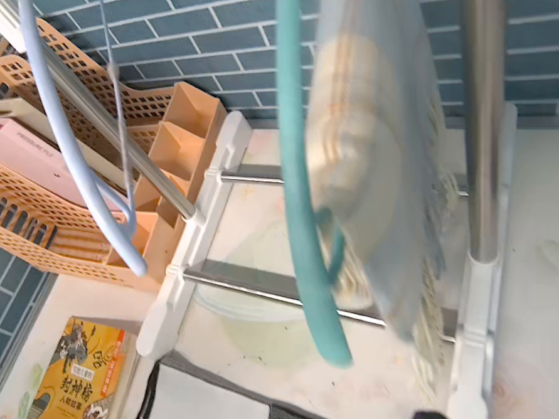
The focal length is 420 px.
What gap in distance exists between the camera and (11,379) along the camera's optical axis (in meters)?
0.646

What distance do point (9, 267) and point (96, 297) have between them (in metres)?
0.205

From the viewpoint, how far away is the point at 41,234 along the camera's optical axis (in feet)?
2.435

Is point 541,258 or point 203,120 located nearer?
point 541,258

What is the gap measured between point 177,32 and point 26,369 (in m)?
0.569

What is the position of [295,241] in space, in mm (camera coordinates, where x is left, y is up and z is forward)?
(-4, -11, 161)

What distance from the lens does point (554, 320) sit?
479mm

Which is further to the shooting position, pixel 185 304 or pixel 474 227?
pixel 185 304

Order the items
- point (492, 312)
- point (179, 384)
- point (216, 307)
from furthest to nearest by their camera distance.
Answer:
point (216, 307) > point (179, 384) > point (492, 312)

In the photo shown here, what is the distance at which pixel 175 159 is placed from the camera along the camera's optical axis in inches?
26.93

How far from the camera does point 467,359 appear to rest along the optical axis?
441 mm

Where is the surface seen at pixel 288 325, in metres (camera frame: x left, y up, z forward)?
(-0.005, -0.137, 0.552)

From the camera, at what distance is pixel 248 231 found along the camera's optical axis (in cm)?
63.4

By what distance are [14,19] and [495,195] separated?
42.7 centimetres

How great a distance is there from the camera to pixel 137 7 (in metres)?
0.603

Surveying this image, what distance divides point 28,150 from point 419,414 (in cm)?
53.2

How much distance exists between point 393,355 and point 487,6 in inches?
14.41

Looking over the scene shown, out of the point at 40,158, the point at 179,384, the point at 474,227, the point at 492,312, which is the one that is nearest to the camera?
the point at 474,227

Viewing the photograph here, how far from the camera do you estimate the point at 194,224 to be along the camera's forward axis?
0.618 m

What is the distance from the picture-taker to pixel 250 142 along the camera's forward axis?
28.37 inches

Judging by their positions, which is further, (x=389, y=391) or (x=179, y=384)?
(x=179, y=384)

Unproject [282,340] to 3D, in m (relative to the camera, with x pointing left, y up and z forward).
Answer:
(0.002, -0.153, 0.545)

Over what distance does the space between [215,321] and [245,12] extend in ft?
1.305
